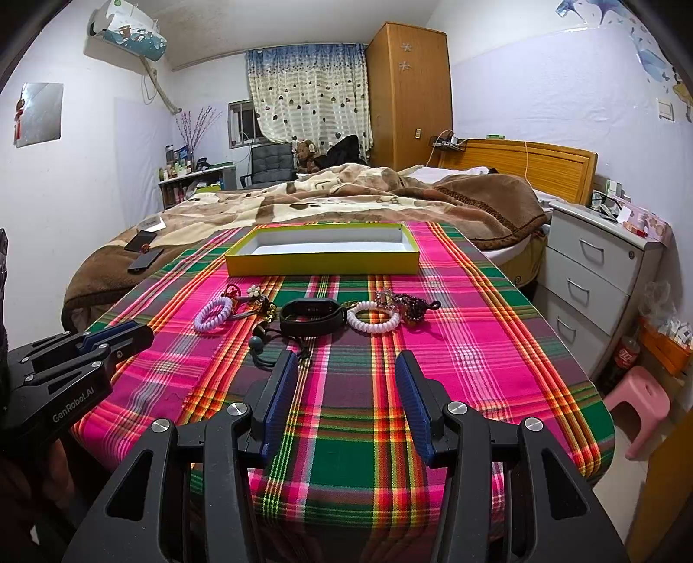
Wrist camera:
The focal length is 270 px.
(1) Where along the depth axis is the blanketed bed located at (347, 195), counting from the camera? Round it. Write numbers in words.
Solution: Four feet.
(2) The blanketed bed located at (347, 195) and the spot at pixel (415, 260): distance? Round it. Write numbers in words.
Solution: Three feet.
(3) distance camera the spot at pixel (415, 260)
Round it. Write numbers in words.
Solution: One foot.
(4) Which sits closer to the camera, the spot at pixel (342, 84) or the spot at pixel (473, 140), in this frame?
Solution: The spot at pixel (473, 140).
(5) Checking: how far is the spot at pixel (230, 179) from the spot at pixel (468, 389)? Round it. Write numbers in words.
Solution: Nine feet.
